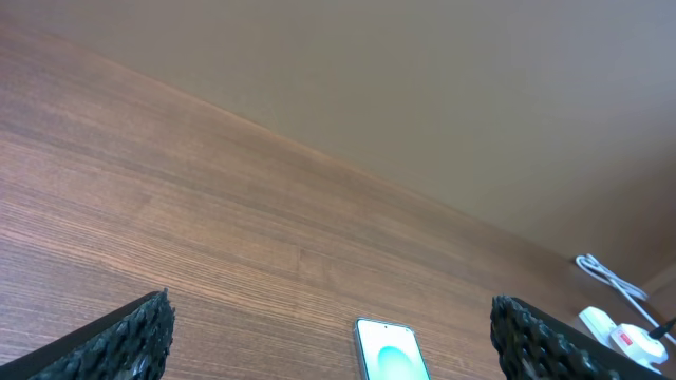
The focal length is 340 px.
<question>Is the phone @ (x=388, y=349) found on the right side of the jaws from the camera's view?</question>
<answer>Yes</answer>
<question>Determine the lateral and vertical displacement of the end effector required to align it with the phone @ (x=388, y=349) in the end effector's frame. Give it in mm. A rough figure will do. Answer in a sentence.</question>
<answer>To line the gripper up with the phone @ (x=388, y=349) in its own frame, it should move 47 millimeters right and 202 millimeters down.</answer>
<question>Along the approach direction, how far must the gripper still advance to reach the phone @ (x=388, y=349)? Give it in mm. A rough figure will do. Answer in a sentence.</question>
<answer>To be level with the phone @ (x=388, y=349), the gripper must still advance 151 millimeters.</answer>
